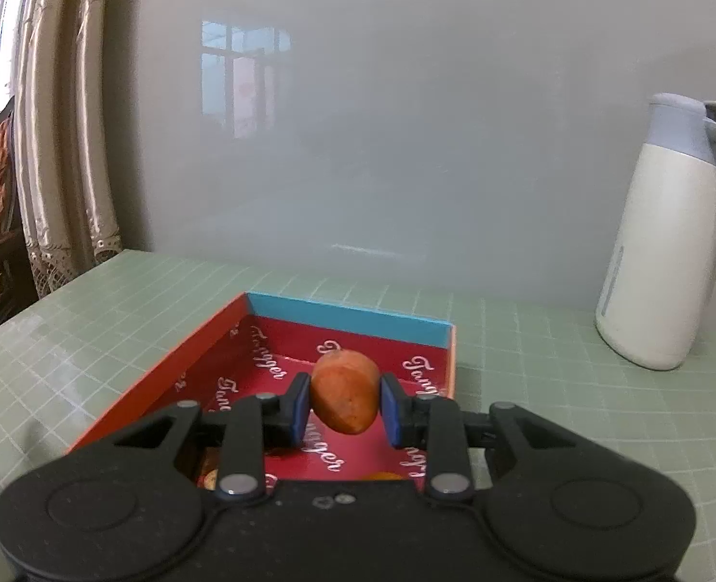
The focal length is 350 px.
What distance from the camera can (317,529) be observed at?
0.046m

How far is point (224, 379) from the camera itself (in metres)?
0.256

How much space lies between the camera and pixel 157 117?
0.477 m

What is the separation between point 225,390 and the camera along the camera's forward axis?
251 millimetres

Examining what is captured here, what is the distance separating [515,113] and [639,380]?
308 mm

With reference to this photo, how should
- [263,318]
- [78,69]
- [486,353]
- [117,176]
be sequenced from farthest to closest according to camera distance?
[117,176], [78,69], [486,353], [263,318]

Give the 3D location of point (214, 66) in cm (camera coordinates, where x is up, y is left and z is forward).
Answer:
(32.6, 20.3, 41.5)

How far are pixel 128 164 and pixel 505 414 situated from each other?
69.2 cm

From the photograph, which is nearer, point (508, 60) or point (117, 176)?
point (508, 60)

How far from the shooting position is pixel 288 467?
0.194 meters

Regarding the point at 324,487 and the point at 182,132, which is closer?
the point at 324,487

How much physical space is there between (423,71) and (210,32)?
318mm

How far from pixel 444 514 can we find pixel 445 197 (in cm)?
39.5

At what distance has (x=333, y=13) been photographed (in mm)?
346

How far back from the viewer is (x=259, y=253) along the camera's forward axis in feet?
1.698

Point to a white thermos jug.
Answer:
[663,258]

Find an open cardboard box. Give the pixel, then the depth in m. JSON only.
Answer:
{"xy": [350, 318], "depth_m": 0.265}

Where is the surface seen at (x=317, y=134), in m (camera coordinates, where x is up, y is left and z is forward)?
(0.197, 0.050, 0.419)

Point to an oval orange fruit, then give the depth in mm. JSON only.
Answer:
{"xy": [345, 391], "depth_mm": 119}

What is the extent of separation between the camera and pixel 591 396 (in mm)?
246
